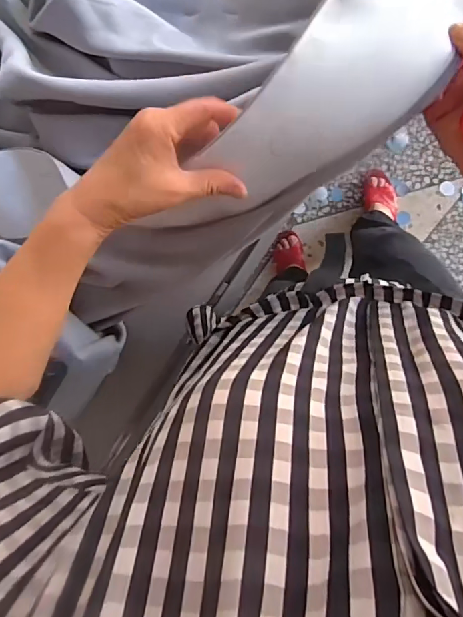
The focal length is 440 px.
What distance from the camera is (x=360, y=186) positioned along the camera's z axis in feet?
4.22

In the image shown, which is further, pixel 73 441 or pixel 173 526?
pixel 73 441

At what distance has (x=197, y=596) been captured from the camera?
0.677ft

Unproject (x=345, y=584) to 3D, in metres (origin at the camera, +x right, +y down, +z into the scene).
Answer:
(0.042, 0.095, 0.194)

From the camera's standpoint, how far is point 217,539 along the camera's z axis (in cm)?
21.6

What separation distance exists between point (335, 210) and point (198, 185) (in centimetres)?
109.7

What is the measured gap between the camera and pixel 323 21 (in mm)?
248

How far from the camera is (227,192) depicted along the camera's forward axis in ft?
1.08

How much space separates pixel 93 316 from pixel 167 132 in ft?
0.98

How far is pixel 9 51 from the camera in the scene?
1.409 feet

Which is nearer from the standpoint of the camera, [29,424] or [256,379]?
[256,379]

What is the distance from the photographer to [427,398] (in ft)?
0.82

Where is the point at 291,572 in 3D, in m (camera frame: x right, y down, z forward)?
(0.024, 0.097, 0.206)

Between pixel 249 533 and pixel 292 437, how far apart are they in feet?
0.16

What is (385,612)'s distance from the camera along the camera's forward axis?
18.4 cm

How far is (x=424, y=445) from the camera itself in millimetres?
229

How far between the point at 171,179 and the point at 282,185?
0.346ft

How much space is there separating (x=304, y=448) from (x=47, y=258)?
0.22 metres

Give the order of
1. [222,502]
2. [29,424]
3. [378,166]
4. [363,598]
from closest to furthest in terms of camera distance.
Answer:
[363,598] < [222,502] < [29,424] < [378,166]

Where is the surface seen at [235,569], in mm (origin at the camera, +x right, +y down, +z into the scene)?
(1, 95, 204)

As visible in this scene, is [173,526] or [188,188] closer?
[173,526]

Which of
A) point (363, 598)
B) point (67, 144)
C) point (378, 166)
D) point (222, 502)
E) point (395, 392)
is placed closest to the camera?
point (363, 598)

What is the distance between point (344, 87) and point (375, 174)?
107.8 cm
